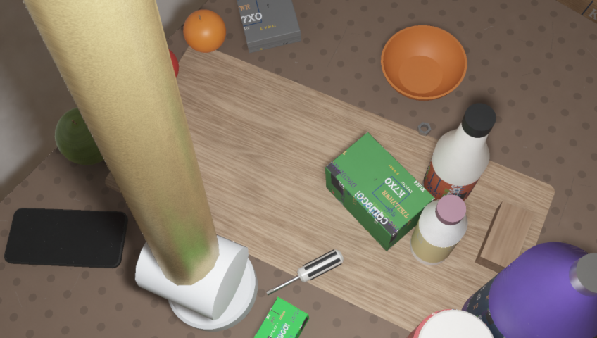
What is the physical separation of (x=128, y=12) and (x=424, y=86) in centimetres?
61.6

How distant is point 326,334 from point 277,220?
161 millimetres

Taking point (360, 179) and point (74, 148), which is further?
point (74, 148)

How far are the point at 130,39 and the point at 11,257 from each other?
0.594 m

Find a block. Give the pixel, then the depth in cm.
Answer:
(504, 237), 74.7 cm

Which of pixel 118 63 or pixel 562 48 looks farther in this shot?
pixel 562 48

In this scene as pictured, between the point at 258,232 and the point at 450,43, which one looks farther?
the point at 450,43

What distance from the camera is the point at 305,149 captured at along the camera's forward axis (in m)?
0.842

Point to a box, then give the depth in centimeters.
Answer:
(376,191), 73.3 centimeters

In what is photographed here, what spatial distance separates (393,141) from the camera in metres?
0.838

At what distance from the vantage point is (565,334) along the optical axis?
503 millimetres

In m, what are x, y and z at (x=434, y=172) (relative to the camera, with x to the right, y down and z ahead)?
(0.157, 0.004, 0.703)

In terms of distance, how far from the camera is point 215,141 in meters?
0.855

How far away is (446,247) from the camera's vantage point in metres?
0.687

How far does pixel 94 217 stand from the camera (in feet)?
2.678

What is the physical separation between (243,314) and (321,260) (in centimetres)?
11.6

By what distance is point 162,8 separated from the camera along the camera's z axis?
121.7cm

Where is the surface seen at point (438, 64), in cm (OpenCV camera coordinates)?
(20.1, -15.0, 87.4)

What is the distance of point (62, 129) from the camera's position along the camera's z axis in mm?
797
